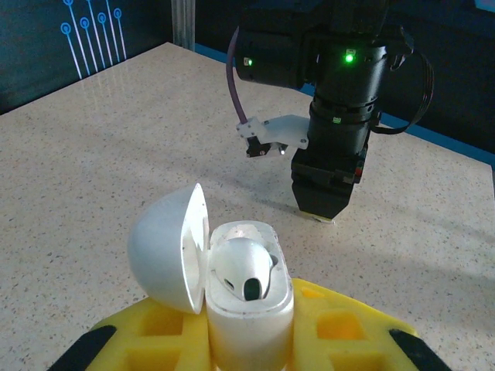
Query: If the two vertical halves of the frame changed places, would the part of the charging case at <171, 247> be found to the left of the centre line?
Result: no
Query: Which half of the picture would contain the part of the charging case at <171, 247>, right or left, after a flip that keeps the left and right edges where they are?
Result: left
